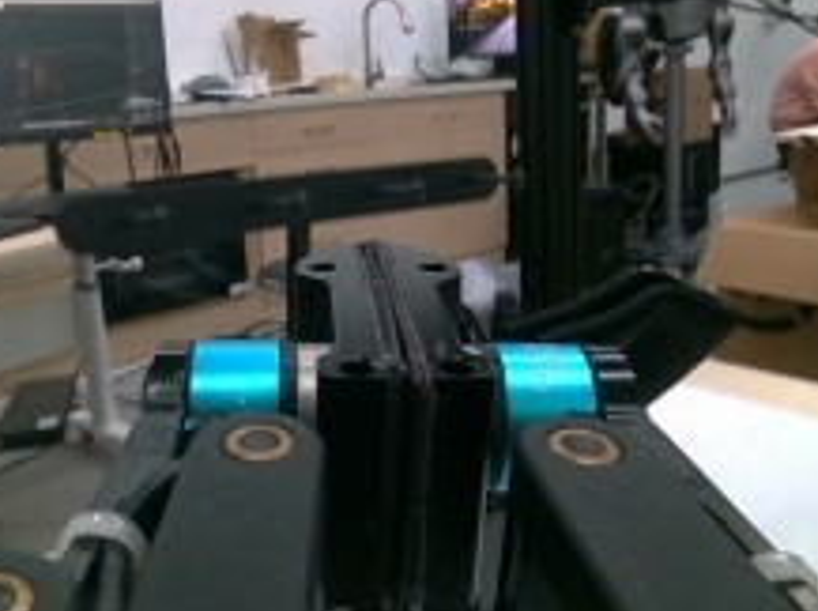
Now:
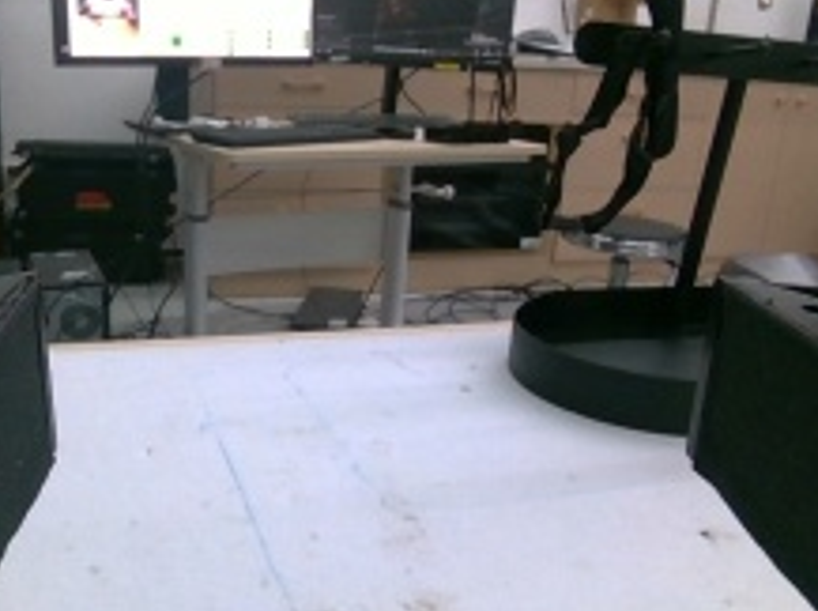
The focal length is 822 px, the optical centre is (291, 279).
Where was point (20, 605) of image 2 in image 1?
out of view
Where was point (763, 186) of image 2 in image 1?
hidden
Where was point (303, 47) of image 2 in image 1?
out of view
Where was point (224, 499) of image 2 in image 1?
out of view
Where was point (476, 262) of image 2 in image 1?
[191, 317]
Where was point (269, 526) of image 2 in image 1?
out of view
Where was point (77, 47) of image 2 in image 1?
out of view
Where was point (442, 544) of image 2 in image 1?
out of view
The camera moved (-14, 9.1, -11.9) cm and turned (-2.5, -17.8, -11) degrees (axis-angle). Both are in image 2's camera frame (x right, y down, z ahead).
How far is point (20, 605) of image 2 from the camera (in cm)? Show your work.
Match in image 1: out of view, so can't triangulate
Depth by eye ≈ 26.1 cm
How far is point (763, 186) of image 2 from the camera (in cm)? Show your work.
Match in image 1: hidden, so can't triangulate
Depth by eye ≈ 323.4 cm
